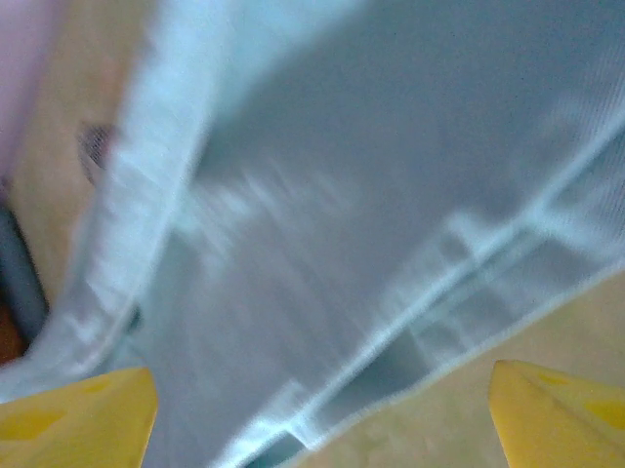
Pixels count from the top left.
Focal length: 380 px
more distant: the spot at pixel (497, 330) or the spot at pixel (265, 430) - the spot at pixel (265, 430)
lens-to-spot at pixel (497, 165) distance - 6.2in
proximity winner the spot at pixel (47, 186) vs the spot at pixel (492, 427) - the spot at pixel (492, 427)
